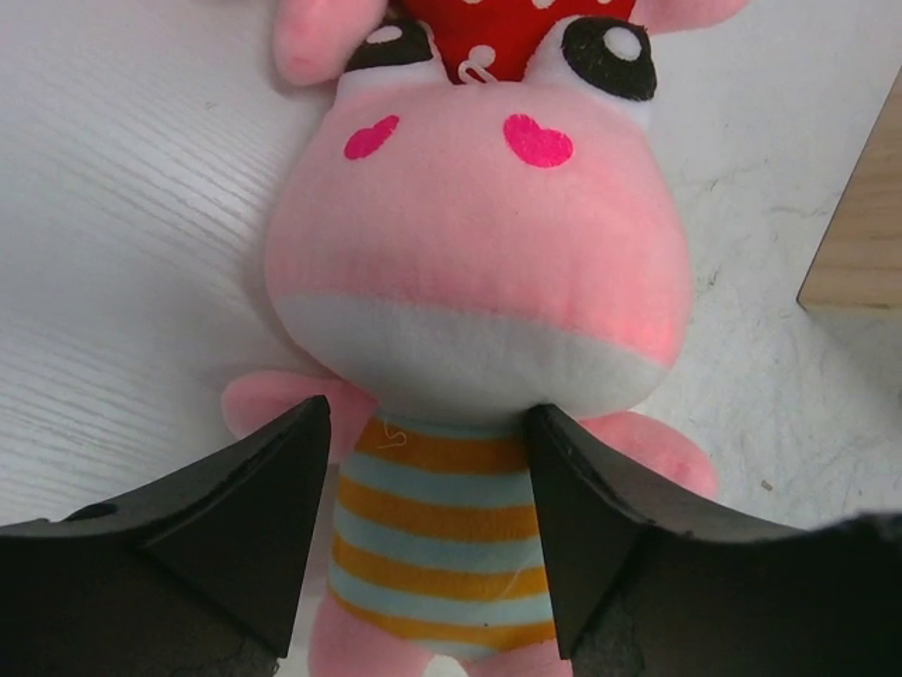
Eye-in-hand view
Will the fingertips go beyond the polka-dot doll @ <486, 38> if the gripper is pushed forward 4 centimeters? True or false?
False.
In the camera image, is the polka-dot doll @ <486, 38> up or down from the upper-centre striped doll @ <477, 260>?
up
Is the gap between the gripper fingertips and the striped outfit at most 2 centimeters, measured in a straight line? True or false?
False.
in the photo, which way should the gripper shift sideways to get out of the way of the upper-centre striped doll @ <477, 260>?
left
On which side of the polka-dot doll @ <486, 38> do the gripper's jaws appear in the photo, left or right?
left
